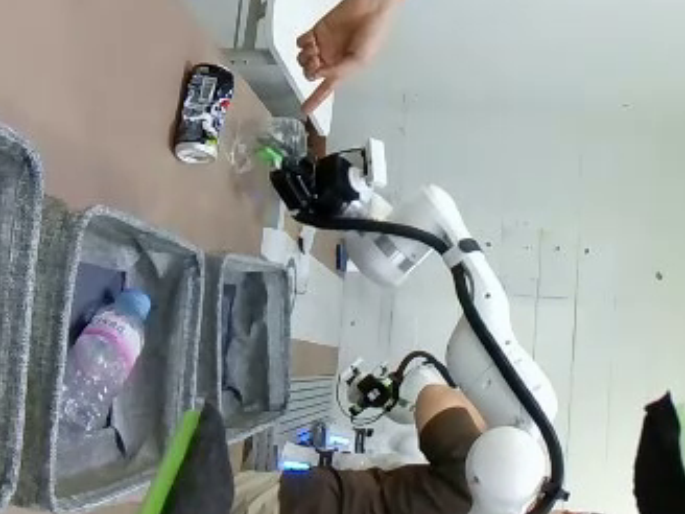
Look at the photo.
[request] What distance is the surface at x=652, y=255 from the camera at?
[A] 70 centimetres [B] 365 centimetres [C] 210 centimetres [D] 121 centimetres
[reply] [B]
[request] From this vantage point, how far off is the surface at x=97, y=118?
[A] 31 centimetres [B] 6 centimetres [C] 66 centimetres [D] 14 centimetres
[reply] [C]
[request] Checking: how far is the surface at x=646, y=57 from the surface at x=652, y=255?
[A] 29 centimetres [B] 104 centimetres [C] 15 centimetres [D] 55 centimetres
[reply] [B]
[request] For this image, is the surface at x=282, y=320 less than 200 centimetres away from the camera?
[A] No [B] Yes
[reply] [B]
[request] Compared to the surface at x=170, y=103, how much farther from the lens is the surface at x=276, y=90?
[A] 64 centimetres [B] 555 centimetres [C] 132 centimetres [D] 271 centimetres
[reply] [A]
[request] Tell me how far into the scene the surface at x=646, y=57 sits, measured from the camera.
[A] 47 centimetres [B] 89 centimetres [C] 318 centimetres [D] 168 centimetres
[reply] [C]
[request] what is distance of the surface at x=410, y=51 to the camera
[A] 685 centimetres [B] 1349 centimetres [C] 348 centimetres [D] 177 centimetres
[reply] [C]
